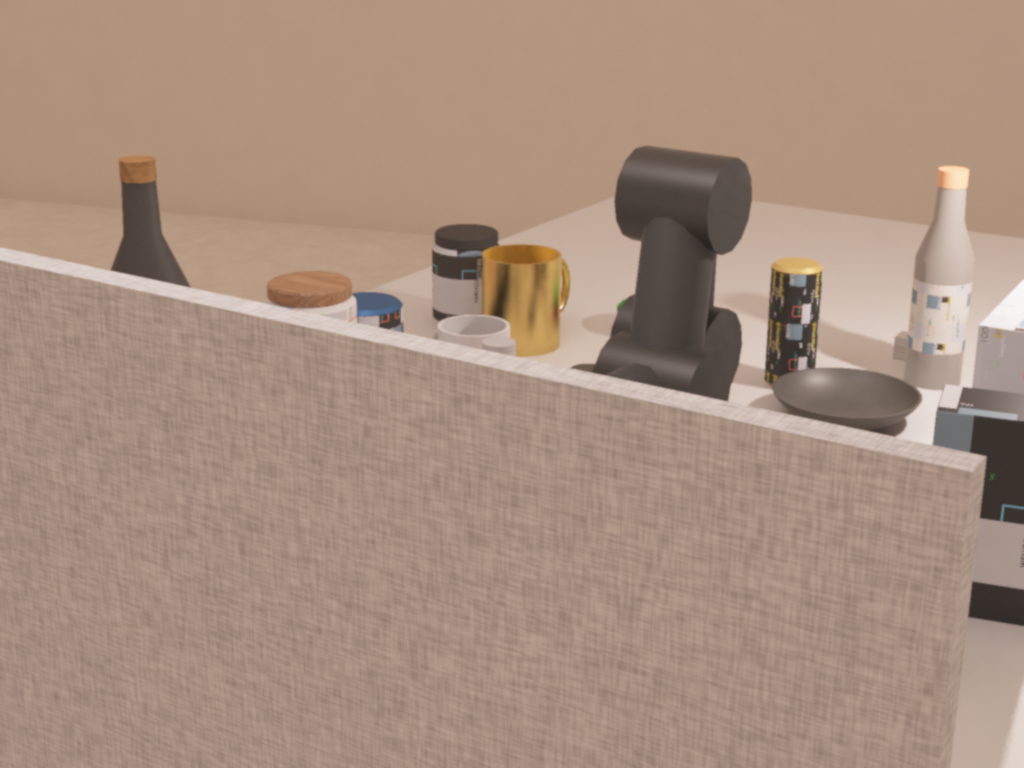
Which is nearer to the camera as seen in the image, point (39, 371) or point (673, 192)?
point (39, 371)

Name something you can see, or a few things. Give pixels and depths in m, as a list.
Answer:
- can (792, 316): 1.628 m
- bottle (941, 290): 1.629 m

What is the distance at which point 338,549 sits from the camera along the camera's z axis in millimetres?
863

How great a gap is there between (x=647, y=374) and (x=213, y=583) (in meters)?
0.357

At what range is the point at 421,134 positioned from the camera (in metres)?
4.934

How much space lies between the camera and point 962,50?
4.368 m

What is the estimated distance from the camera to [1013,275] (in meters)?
2.091

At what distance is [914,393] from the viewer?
5.183 ft

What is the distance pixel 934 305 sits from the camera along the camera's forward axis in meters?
1.636

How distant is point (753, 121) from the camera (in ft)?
15.113

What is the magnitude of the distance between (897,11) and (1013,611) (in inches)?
137.93

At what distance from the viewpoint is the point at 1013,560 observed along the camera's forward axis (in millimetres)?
1162

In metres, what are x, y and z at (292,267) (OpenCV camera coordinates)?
(-0.652, -0.346, 4.663)

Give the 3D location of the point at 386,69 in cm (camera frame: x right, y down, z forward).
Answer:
(-39.1, -98.1, 489.9)

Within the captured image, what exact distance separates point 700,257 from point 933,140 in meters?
3.533

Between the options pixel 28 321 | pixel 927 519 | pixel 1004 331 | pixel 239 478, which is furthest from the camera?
pixel 1004 331

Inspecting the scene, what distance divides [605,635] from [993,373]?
2.318 ft

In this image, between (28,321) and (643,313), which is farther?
(643,313)
